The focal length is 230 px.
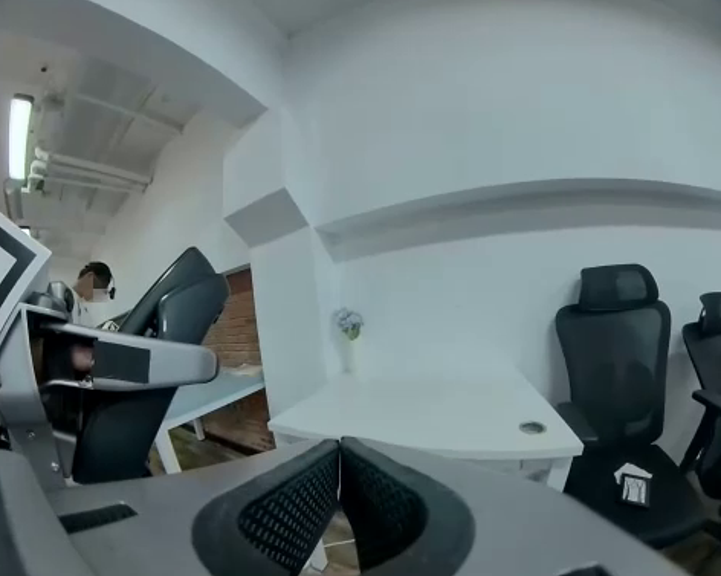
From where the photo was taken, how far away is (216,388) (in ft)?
3.29

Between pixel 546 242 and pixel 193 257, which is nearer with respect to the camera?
pixel 193 257

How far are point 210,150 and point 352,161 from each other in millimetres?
1345

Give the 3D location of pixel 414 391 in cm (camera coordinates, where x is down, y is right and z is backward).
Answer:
(37.1, 20.2, -77.0)

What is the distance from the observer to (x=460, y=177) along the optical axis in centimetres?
83.9

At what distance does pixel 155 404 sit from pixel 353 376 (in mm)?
977

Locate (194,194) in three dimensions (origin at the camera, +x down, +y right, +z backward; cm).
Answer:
(-77.9, -128.0, -154.0)

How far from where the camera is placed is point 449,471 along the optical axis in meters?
0.07

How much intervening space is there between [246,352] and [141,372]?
151.3 cm

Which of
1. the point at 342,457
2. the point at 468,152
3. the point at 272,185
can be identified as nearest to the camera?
the point at 342,457

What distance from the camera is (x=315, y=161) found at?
1083mm

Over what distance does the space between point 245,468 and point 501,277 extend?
107.1cm

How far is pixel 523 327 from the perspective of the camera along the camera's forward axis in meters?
0.86

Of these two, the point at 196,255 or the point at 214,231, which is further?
the point at 214,231

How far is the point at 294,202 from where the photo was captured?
96.4 cm

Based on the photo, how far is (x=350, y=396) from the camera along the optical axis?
2.529 feet

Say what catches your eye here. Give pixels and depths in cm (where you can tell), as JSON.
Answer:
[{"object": "telephone", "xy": [130, 394]}, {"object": "white table", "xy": [430, 408], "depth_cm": 61.9}]

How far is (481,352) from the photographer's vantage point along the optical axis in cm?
91.7
